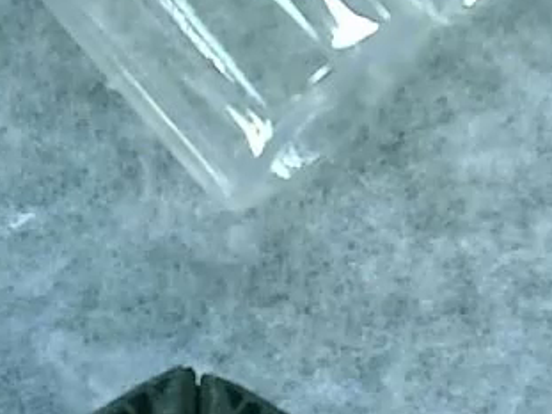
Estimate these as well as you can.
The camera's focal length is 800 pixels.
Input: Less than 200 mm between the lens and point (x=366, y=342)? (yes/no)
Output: yes
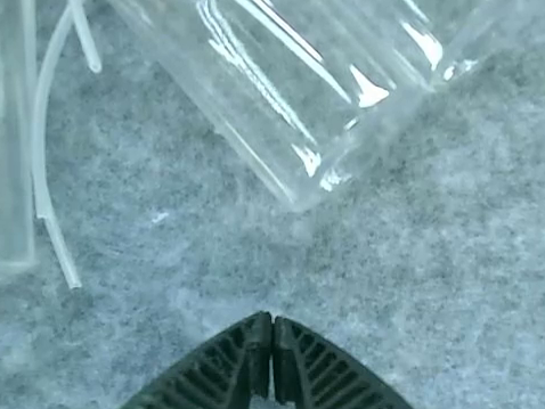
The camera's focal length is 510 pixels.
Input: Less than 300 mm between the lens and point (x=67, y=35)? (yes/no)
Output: yes
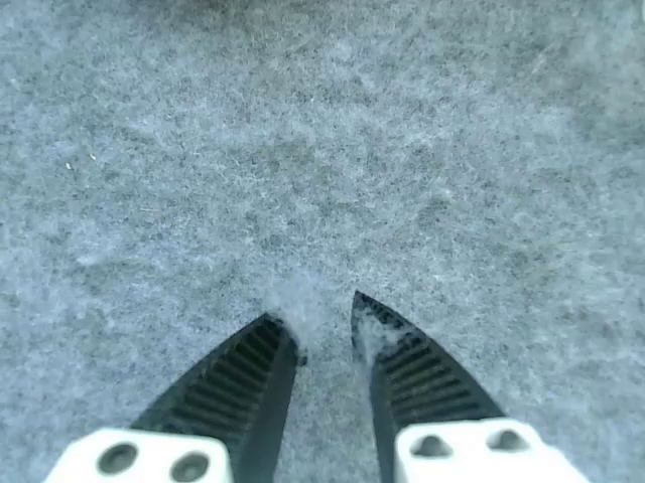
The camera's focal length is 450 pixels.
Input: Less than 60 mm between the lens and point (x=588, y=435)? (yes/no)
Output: no
